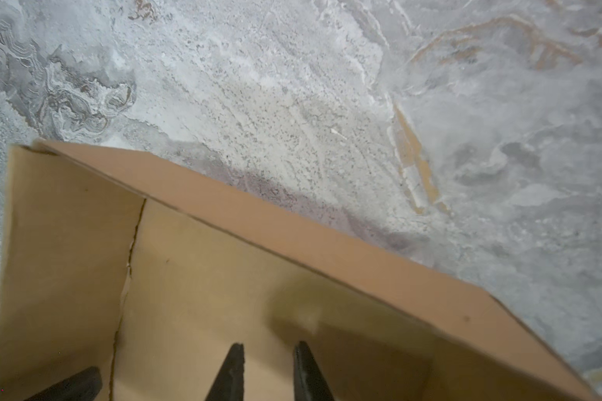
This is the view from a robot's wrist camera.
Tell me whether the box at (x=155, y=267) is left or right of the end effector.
Left.
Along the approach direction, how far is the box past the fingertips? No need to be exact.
2 in.
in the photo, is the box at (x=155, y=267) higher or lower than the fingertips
Higher.
